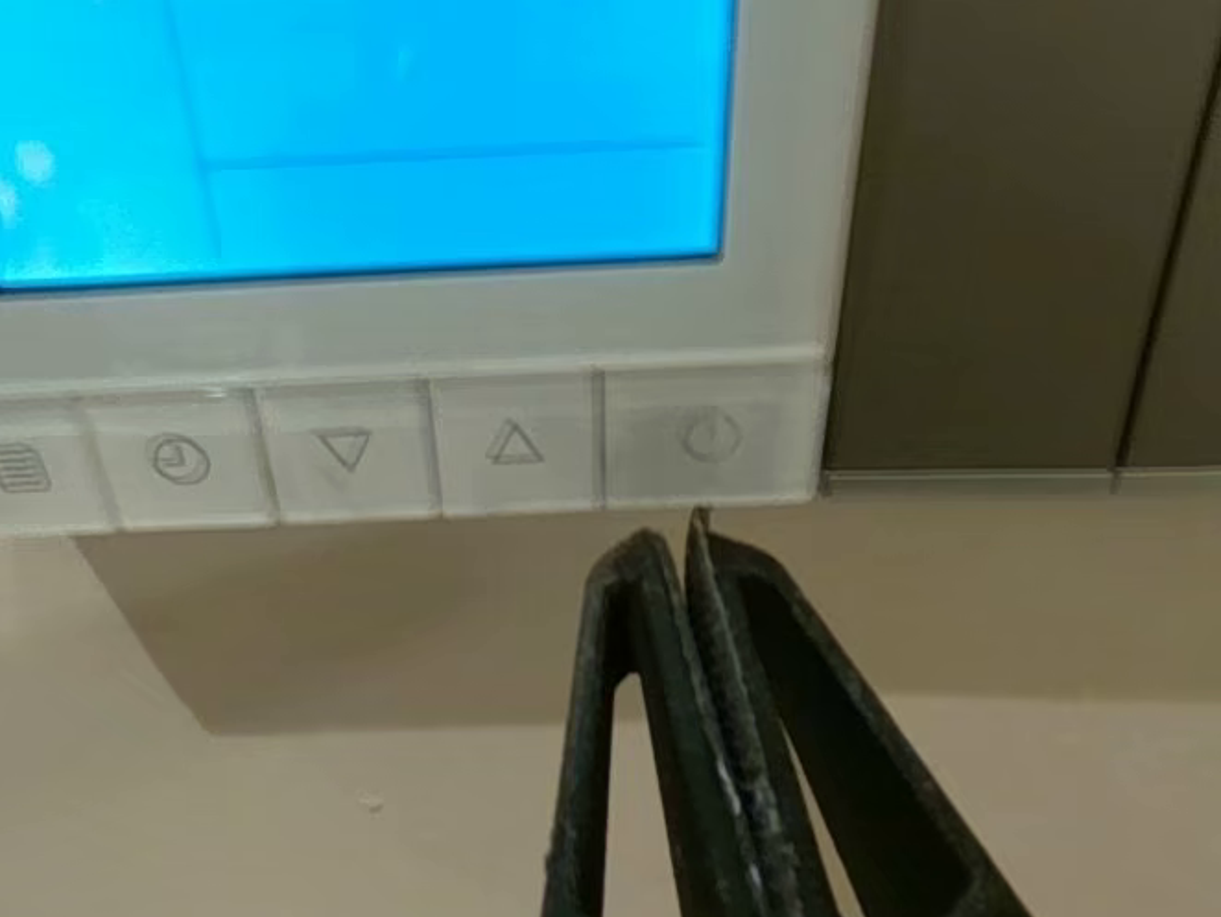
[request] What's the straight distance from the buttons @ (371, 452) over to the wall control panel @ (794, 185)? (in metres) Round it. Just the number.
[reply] 0.04
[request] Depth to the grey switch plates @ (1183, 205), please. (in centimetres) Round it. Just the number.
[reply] 10
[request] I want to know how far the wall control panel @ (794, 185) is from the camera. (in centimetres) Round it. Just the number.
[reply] 10
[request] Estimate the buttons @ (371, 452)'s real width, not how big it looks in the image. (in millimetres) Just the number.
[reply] 16
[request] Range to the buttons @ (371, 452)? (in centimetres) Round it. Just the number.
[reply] 11
